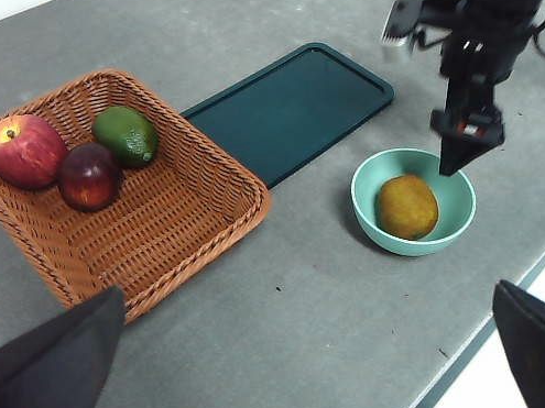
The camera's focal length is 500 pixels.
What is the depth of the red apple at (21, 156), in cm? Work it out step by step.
Physical size ≈ 7.3 cm
Edge pixels: (11, 184), (36, 116)
Apparent size = sqrt((36 - 11)^2 + (184 - 116)^2) = 72 px
Distance from the camera = focal length * physical size / apparent size = 500 * 7.3 / 72 = 50.7 cm
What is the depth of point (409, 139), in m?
0.616
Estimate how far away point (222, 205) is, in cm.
51.6
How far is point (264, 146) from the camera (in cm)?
59.8
